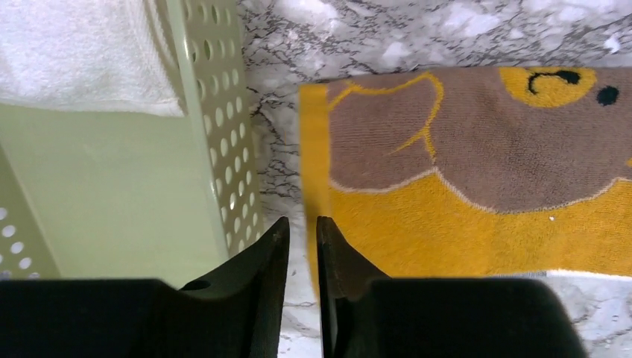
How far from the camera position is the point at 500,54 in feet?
0.576

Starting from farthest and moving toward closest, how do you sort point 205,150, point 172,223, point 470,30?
1. point 172,223
2. point 470,30
3. point 205,150

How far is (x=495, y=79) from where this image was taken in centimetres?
17.6

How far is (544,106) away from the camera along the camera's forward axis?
0.571 feet

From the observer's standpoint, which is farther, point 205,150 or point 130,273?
point 130,273

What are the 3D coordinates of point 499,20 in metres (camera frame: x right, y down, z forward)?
(0.096, -0.086, 0.169)

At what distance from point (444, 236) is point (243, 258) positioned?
146 mm

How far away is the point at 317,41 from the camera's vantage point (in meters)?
0.184

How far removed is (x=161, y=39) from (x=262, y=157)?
9.7cm

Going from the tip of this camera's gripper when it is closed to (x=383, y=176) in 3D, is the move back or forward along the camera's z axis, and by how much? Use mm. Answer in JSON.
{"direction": "forward", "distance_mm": 41}

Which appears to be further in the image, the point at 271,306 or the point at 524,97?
the point at 524,97

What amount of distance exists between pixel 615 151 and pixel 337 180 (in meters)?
0.154

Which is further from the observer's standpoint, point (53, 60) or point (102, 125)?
point (102, 125)

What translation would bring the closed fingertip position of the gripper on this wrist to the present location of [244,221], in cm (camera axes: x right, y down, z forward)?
(-3.7, 0.4, 4.1)

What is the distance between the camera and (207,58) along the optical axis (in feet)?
0.457

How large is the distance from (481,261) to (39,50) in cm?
26.1

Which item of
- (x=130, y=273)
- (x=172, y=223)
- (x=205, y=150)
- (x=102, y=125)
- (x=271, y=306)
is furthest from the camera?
(x=130, y=273)

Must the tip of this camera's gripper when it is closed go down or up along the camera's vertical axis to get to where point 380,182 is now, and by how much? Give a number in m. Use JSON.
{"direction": "up", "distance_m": 0.019}

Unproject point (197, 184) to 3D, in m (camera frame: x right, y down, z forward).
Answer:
(-0.087, 0.001, 0.232)

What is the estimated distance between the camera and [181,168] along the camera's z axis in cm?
22.8

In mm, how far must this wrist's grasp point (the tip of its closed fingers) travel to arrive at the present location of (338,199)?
50

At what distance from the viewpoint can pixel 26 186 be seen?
0.246 m

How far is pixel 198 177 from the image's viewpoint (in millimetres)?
229

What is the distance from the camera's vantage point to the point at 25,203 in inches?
9.80

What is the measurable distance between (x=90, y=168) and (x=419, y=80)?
0.235 meters

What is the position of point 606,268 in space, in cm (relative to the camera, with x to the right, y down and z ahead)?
(19.0, 5.7, 21.2)

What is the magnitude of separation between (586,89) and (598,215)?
0.078 m
